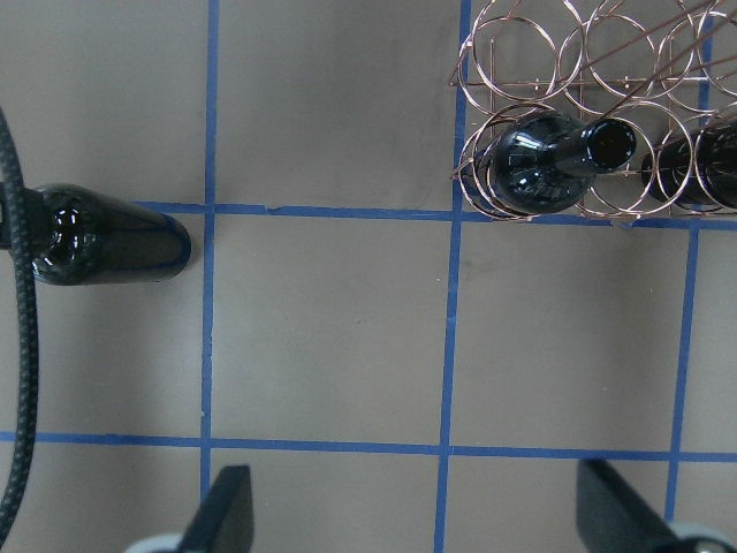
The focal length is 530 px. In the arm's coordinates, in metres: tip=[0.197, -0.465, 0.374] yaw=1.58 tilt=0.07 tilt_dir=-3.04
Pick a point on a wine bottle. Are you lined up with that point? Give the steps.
Wine bottle: pixel (546, 158)
Spot straight below the gripper: (387, 323)
Gap right in the image ~ 0.098 m
Gap up in the image ~ 0.126 m
Image right, in the arm's axes = (cos(yaw), sin(yaw)) = (cos(1.58), sin(1.58)) = (-0.009, 1.000)
Image up, in the arm's axes = (-sin(yaw), cos(yaw)) = (-1.000, -0.009)
Move = gap right * image right + gap up * image up = 0.098 * (-0.009, 1.000) + 0.126 * (-1.000, -0.009) = (-0.127, 0.097) m
Target = tip + move = (0.197, -0.465) + (-0.127, 0.097) = (0.070, -0.368) m
Length of the move = sqrt((-0.127)**2 + 0.097**2) = 0.160 m
Lined up (within 0.02 m)? 0.160 >= 0.02, so no
